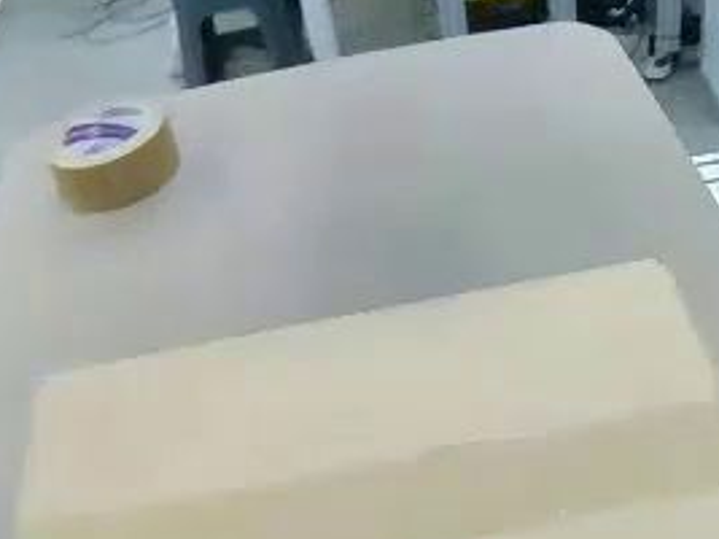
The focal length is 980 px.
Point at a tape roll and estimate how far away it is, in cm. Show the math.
Location: (119, 154)
Edge pixels: (54, 177), (174, 137)
Apparent size = sqrt((174 - 54)^2 + (177 - 137)^2) = 126 px
True size: about 10.5 cm
Depth = focal length * true size / apparent size = 980 * 10.5 / 126 = 81.7 cm
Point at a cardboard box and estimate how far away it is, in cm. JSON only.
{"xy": [246, 505], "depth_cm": 44.0}
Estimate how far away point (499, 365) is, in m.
0.471
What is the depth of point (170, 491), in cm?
45.1
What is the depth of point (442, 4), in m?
2.166
